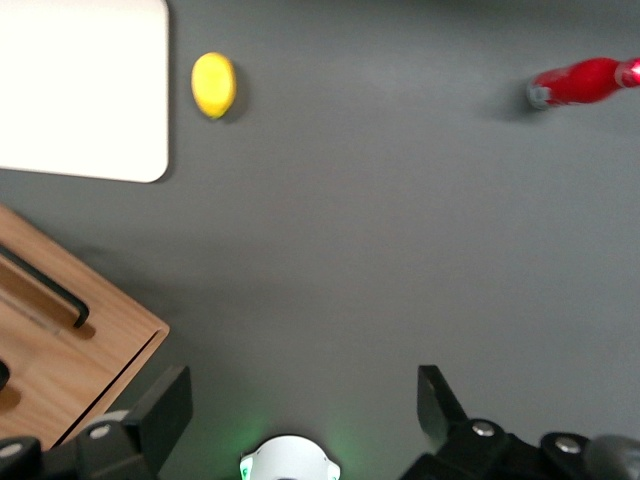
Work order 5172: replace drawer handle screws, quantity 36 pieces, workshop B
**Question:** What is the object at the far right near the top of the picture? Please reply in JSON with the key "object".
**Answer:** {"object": "red bottle"}

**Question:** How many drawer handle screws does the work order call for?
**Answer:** The work order calls for 36 pieces.

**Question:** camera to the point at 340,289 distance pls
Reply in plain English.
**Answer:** Around 64.7 centimeters.

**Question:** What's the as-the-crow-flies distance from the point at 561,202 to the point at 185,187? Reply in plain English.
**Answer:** Estimated: 59.5 centimeters.

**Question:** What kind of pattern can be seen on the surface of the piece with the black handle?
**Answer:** Light brown wood grain

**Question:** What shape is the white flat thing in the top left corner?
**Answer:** It looks like a rectangle with a rounded corner.

